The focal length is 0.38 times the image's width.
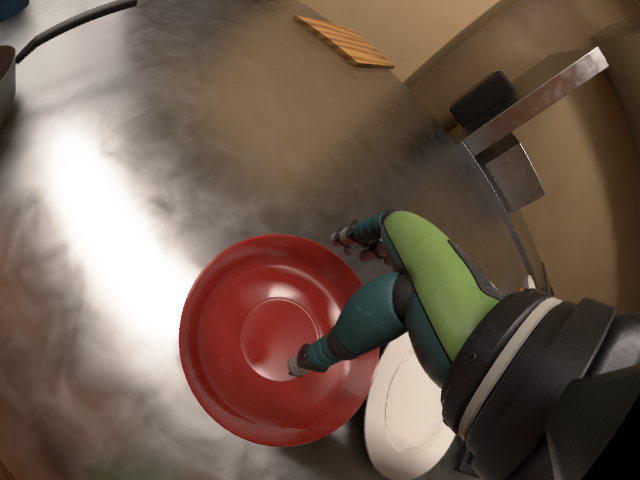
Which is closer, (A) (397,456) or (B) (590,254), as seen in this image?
(A) (397,456)

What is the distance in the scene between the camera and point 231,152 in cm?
25.6

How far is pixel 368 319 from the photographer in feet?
0.319

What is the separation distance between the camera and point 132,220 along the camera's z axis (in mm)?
170

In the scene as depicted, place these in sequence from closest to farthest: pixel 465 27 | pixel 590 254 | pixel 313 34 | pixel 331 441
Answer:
pixel 331 441
pixel 313 34
pixel 465 27
pixel 590 254

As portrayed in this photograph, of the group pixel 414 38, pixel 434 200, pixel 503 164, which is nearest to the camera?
pixel 434 200

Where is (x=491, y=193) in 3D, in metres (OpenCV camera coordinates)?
(0.868, -0.235, 0.987)

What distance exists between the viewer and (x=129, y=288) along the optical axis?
0.497 feet

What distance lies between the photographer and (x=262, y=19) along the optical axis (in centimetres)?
46.5

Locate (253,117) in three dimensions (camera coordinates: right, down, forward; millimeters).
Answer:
(-92, -170, 296)

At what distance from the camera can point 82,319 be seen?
11.7 cm

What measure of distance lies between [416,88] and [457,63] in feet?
1.349

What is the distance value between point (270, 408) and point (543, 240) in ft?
8.461

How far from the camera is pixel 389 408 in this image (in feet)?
0.764

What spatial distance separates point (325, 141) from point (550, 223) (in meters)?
2.348

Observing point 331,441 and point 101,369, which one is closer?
point 101,369

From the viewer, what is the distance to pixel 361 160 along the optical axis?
39.3 cm

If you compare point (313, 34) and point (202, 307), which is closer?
point (202, 307)

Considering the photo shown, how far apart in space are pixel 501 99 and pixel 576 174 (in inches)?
44.31

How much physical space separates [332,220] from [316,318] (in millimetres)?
127

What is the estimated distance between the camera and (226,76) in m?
0.300

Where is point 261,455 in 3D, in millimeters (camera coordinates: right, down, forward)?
(-52, 193, 150)

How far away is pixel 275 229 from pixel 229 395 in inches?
6.60
